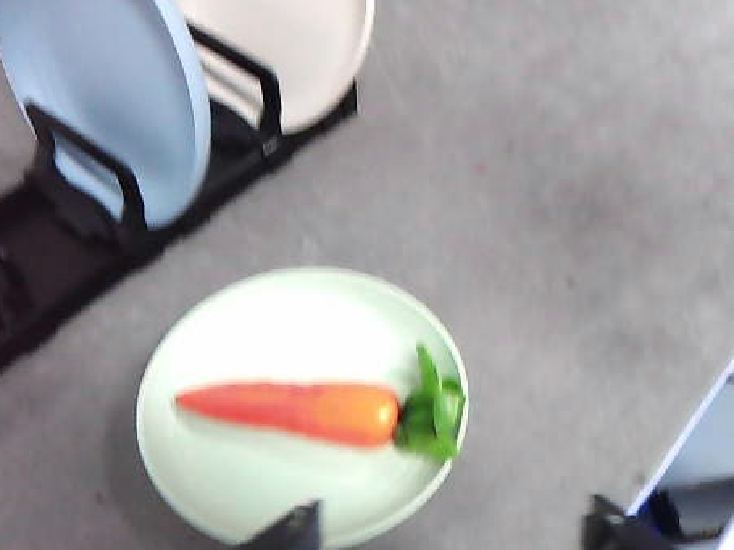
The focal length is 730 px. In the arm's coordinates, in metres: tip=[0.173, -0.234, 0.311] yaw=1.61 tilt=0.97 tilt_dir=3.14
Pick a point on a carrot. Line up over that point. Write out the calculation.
Carrot: pixel (289, 408)
Where the gripper would land: below the picture
Offset right in the picture ~ -0.087 m
Offset up in the picture ~ 0.190 m
Picture right, in the arm's axes = (cos(yaw), sin(yaw)) = (cos(1.61), sin(1.61)) = (-0.039, 0.999)
Picture up, in the arm's axes = (-sin(yaw), cos(yaw)) = (-0.999, -0.039)
Move = offset right * picture right + offset up * picture up = -0.087 * (-0.039, 0.999) + 0.190 * (-0.999, -0.039) = (-0.186, -0.094) m
New position = tip + move = (0.173, -0.234) + (-0.186, -0.094) = (-0.013, -0.328) m
Distance to move = sqrt((-0.186)**2 + (-0.094)**2) = 0.208 m
Already lined up (within 0.02 m)? 0.208 >= 0.02, so no
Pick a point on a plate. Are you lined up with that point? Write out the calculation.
Plate: pixel (273, 331)
Where the gripper would land: below the picture
Offset right in the picture ~ -0.107 m
Offset up in the picture ~ 0.257 m
Picture right, in the arm's axes = (cos(yaw), sin(yaw)) = (cos(1.61), sin(1.61)) = (-0.039, 0.999)
Picture up, in the arm's axes = (-sin(yaw), cos(yaw)) = (-0.999, -0.039)
Move = offset right * picture right + offset up * picture up = -0.107 * (-0.039, 0.999) + 0.257 * (-0.999, -0.039) = (-0.253, -0.117) m
New position = tip + move = (0.173, -0.234) + (-0.253, -0.117) = (-0.080, -0.351) m
Distance to move = sqrt((-0.253)**2 + (-0.117)**2) = 0.279 m
Lined up (within 0.02 m)? 0.279 >= 0.02, so no
